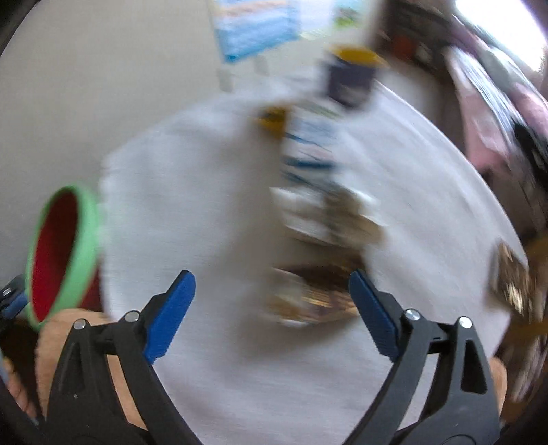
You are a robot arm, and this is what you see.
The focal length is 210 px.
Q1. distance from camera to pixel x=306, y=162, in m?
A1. Approximately 0.186 m.

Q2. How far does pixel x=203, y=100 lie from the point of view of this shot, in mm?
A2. 529 mm, roughly.

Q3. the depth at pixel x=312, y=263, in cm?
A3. Approximately 18.1 cm.

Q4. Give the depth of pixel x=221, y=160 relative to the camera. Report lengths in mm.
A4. I'd say 244 mm.

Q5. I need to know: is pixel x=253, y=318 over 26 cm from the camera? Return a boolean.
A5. False

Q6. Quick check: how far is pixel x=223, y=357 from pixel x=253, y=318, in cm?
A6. I'd say 4.6 cm.

